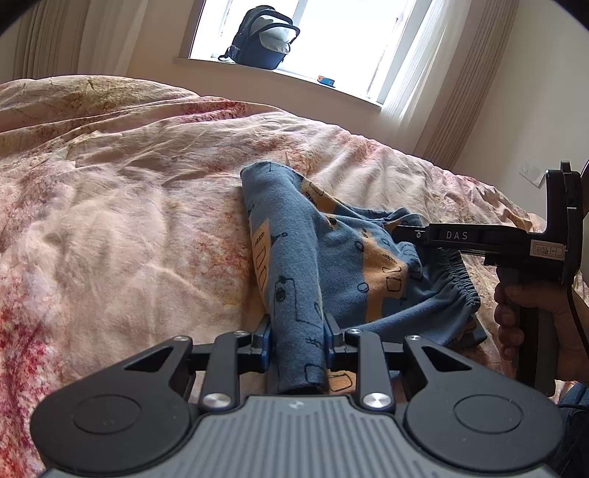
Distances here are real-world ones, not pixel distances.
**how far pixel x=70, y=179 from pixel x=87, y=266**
0.133 m

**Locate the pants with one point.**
x=295, y=265

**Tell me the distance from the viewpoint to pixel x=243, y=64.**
1.395 m

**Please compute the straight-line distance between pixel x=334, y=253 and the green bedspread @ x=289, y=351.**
not in this picture

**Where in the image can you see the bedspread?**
x=122, y=206

